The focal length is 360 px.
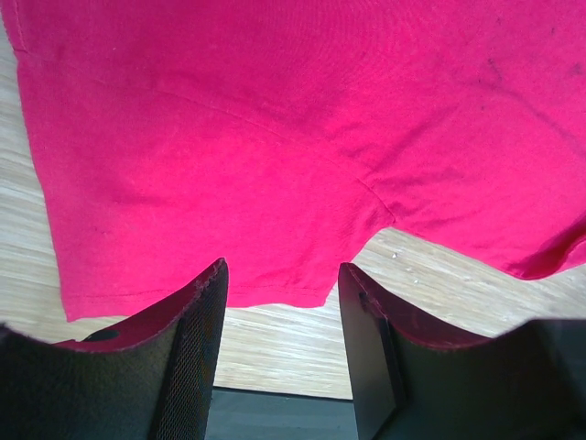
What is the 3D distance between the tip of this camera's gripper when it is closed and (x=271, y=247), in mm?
95

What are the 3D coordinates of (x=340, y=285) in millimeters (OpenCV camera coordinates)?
(18, 25, 141)

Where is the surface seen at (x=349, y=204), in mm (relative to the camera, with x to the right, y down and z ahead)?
(36, -11, 233)

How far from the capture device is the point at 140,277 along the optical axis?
0.777 ft

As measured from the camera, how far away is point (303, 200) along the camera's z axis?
22.3cm

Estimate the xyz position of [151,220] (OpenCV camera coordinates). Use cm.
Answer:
(-8.4, -0.1, 21.0)

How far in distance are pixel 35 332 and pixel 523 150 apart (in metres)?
0.358

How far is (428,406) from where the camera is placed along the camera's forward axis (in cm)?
6.1

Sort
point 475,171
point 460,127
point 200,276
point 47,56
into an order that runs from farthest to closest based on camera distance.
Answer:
point 475,171
point 460,127
point 47,56
point 200,276

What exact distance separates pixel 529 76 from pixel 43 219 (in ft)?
0.927

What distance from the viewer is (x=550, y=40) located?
0.614 ft

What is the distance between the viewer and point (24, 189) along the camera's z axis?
0.606ft

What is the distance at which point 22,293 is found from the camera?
22.8 cm

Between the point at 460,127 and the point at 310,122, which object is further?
the point at 460,127

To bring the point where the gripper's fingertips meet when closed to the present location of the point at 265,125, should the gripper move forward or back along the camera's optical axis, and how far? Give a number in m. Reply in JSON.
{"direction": "forward", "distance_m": 0.037}

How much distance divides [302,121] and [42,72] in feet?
0.389

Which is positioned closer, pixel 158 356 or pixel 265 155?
pixel 158 356

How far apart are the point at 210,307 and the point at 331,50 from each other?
130mm

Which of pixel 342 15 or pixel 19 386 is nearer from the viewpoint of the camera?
pixel 19 386

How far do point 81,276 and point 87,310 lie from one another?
33 millimetres

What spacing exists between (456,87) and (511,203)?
0.115m

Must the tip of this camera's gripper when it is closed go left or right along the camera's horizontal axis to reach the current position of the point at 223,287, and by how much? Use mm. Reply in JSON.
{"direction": "left", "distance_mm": 23}

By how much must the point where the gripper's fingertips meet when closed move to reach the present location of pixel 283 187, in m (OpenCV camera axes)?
(-0.003, -0.039, 0.065)

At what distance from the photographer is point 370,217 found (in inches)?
9.58

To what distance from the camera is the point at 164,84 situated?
164mm

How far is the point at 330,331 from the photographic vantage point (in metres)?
0.328

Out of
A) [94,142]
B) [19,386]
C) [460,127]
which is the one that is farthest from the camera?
[460,127]
